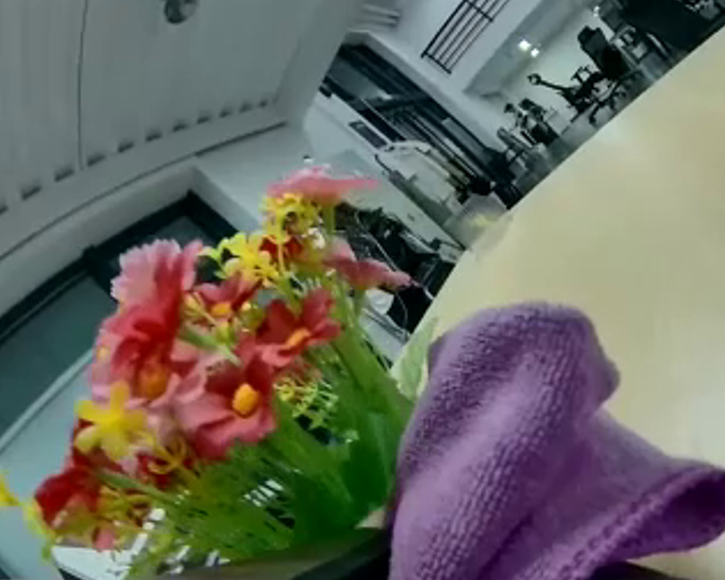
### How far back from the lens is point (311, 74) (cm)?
308.5 cm

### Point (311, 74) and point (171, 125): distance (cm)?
131.6 cm

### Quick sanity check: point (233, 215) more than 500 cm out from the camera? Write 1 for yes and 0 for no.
0

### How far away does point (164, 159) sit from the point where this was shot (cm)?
245.8 cm

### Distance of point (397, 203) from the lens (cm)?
271.5 cm

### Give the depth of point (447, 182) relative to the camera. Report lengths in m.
3.367 m

